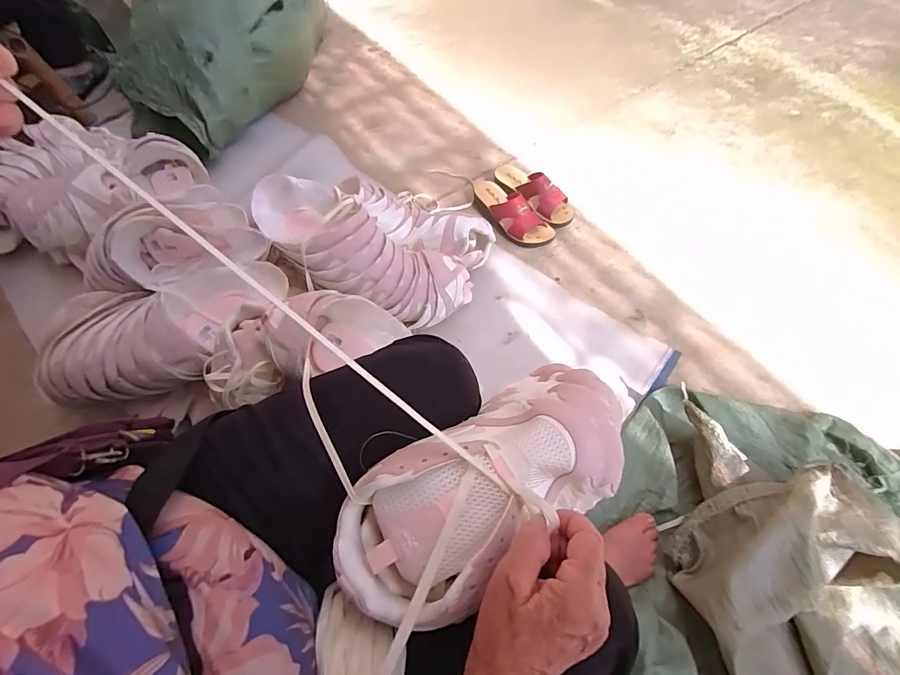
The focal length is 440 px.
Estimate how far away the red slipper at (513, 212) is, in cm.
101.9
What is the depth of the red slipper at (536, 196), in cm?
106.4
